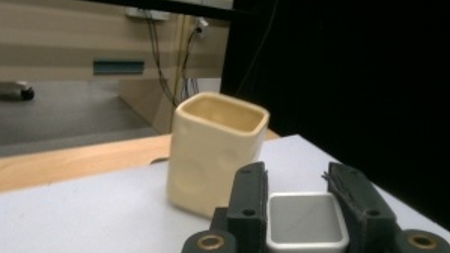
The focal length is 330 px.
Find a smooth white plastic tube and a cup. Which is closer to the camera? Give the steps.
Smooth white plastic tube: at (315, 219), depth: about 8.7 cm
Cup: at (212, 152), depth: about 30.4 cm
Compare the depths: 8.7 < 30.4
Answer: smooth white plastic tube
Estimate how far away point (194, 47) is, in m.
1.546
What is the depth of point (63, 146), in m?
1.431
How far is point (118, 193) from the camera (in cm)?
35.1
